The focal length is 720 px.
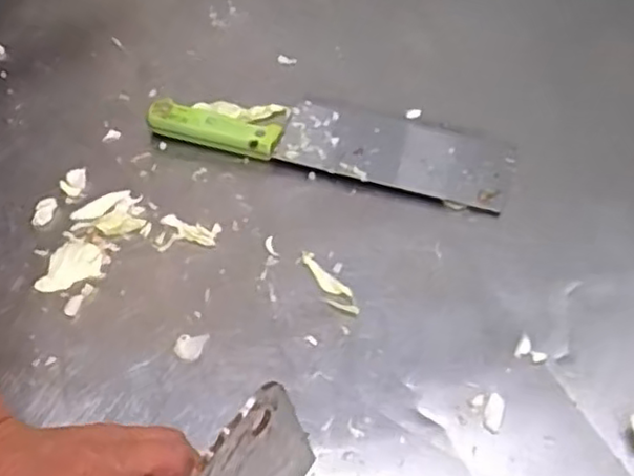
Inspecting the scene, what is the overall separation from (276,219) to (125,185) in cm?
12.7

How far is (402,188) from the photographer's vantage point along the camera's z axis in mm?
553

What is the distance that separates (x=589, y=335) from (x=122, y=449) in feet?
0.981

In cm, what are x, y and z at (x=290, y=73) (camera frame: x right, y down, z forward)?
(-2.5, -14.9, 64.3)

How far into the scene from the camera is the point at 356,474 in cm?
41.4

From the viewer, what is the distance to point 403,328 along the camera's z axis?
0.478 m

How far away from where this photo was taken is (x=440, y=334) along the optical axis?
0.475 meters

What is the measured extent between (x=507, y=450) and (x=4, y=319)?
1.084ft

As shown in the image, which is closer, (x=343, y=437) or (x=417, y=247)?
(x=343, y=437)

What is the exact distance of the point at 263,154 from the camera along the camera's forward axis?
22.34 inches

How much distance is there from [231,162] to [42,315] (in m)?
0.192

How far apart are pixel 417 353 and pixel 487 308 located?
0.191ft

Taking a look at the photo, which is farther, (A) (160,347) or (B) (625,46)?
(B) (625,46)

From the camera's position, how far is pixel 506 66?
3.133 feet

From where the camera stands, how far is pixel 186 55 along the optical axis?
0.660 metres

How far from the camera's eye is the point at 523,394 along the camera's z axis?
45.2 cm

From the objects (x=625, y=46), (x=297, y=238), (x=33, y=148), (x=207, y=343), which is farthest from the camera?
(x=625, y=46)

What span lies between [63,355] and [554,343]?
313 millimetres

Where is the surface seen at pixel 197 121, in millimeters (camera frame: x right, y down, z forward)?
(-97, -94, 573)

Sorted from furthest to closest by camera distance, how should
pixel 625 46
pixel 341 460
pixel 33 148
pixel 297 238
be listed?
pixel 625 46 → pixel 33 148 → pixel 297 238 → pixel 341 460

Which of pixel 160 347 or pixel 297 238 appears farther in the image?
pixel 297 238

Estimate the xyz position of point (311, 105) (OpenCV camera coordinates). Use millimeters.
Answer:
(-5, -112, 603)

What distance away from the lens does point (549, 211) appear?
1.794 ft
